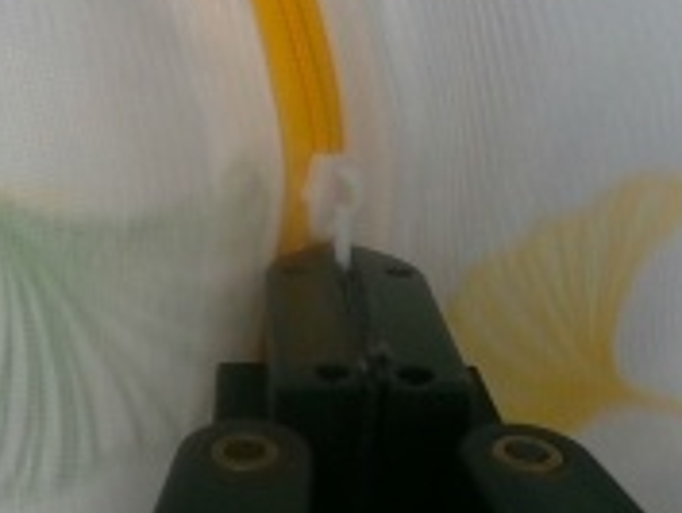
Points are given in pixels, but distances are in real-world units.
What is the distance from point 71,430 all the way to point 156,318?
1.8 cm

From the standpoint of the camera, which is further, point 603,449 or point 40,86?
point 603,449

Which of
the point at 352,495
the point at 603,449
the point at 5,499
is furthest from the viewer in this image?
the point at 603,449

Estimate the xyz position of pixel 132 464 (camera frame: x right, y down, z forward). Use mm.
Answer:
(-28, 28, 109)

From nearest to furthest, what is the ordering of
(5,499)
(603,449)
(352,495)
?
(352,495) < (5,499) < (603,449)

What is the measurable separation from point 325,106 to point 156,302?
35 mm

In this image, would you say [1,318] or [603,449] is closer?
[1,318]

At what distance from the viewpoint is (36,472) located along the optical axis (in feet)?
0.34

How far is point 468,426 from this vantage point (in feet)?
0.27

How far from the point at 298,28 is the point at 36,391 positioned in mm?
58

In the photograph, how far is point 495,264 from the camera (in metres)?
0.13

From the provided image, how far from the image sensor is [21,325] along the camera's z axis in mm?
101

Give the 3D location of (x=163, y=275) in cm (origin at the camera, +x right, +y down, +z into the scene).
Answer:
(-2.3, 0.3, 10.8)

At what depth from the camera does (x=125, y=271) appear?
0.11 m

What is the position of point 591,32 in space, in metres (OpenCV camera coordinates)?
(0.034, -0.030, 0.119)

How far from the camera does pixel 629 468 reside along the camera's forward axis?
133 mm

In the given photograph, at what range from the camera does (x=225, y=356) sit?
11.4 cm

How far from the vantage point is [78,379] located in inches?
4.14

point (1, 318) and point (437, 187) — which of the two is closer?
point (1, 318)

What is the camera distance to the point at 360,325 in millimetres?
91

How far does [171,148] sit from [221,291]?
0.02 metres

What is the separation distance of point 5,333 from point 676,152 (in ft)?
0.31
